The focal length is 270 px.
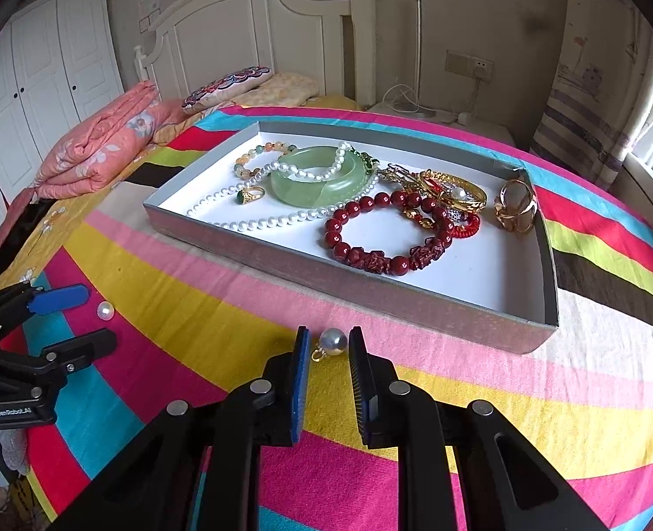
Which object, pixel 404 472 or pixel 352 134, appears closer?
pixel 404 472

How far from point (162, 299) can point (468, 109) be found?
107.7 centimetres

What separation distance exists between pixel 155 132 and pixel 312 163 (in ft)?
3.50

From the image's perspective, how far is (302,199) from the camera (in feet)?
0.64

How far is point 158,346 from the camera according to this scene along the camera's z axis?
0.14m

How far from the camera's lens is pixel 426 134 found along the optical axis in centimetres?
30.5

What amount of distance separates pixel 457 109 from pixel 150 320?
1.08m

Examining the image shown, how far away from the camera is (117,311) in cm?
15.3

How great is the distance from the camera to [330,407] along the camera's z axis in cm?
11.1

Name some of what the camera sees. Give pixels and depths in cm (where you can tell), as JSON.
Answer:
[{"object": "green jade bangle", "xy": [319, 180]}, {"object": "grey tray", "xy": [369, 292], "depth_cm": 13.1}]

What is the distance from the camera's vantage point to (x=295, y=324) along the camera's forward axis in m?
0.14

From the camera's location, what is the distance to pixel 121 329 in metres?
0.14

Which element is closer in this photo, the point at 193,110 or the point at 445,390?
the point at 445,390

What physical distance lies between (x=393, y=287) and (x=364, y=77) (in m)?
1.02

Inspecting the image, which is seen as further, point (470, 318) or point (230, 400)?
point (470, 318)

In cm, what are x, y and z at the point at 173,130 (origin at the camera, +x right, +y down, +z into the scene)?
(-59.0, -52.4, 82.6)

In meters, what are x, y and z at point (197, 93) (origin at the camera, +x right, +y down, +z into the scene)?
(-0.486, -0.651, 0.783)

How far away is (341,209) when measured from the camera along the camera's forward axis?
184 millimetres
